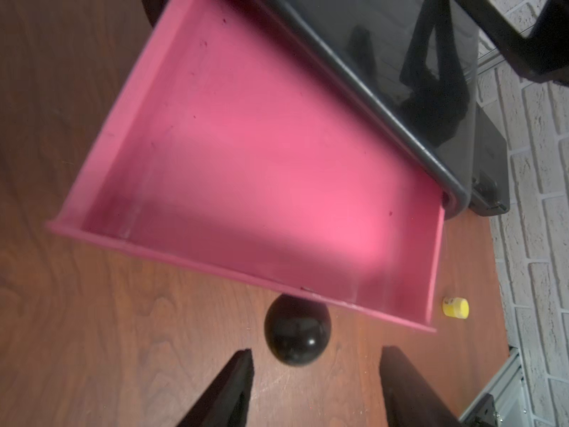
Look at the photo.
**Question:** The top drawer at (264,177), left of the hand or right of it? Answer in JSON.
**Answer:** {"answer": "left"}

**Question:** My hand camera: how far up or down to the top drawer at (264,177) from my aim, in centimetres? Answer in JSON. Positive means up.
**Answer:** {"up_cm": 5.2}

**Question:** Would the gripper still be short of the top drawer at (264,177) after advancing 7 cm in the direction it points? Answer in JSON.
**Answer:** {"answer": false}

